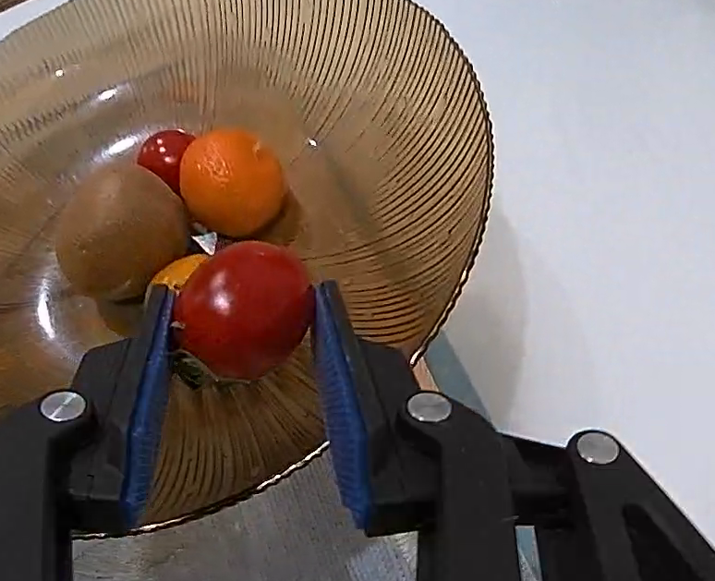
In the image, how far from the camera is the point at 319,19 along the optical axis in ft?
0.79

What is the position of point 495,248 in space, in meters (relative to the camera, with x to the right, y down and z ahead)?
(0.062, -0.017, 0.249)

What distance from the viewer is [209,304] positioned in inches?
4.37

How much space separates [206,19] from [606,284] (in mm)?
232

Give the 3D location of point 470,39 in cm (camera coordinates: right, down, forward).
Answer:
(7.7, -15.3, 33.1)

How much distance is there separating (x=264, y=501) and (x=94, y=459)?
124 mm

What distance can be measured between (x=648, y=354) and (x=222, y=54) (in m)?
0.25

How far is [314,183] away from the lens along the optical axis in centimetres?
24.7

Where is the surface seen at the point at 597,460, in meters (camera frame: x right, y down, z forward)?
(0.036, 0.026, 0.077)

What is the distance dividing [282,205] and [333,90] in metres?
0.06

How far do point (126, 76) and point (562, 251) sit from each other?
0.24m

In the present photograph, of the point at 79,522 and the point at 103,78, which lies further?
the point at 103,78

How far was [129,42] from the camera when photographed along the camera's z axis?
0.26 m

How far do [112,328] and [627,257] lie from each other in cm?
22.8

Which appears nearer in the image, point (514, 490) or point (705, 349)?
point (514, 490)

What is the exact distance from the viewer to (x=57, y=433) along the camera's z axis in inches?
2.80

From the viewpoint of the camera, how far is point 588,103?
0.29 meters

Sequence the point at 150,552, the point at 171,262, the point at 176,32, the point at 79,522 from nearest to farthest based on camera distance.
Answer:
the point at 79,522 → the point at 150,552 → the point at 171,262 → the point at 176,32

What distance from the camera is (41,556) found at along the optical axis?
0.173 ft

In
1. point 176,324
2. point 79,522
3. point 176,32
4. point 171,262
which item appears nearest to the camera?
point 79,522

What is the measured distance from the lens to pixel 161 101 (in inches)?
10.96

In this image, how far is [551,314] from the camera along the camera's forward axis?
0.23 meters

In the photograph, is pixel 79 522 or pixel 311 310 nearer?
pixel 79 522
